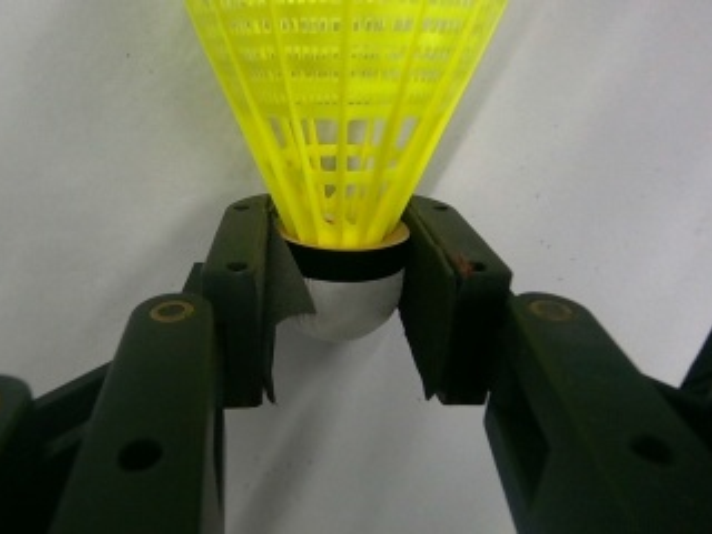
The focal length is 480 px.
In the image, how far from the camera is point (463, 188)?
119 millimetres

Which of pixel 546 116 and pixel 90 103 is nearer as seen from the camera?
pixel 90 103

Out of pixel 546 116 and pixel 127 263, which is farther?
pixel 546 116

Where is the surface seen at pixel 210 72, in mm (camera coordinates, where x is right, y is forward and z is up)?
(-31, 100, 41)

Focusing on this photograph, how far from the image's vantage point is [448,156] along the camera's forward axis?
0.12 metres

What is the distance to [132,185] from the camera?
0.10m

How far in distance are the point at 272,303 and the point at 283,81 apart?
0.128 ft

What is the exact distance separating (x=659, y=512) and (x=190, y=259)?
8.9 cm

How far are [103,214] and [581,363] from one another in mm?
91

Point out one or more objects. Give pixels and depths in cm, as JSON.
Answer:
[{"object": "yellow shuttlecock", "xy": [345, 123], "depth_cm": 6.5}, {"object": "white cork", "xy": [345, 308], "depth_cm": 8.3}]

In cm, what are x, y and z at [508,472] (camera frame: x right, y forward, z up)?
(2.3, 7.7, -3.2)

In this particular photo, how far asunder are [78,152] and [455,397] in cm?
8.7

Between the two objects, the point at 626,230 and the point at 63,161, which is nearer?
the point at 63,161

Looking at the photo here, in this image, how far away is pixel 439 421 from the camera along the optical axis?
0.12 metres

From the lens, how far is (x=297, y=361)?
4.44 inches

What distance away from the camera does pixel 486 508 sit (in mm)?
133

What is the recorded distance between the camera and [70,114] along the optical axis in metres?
0.09

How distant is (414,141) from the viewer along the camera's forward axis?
7.1 centimetres
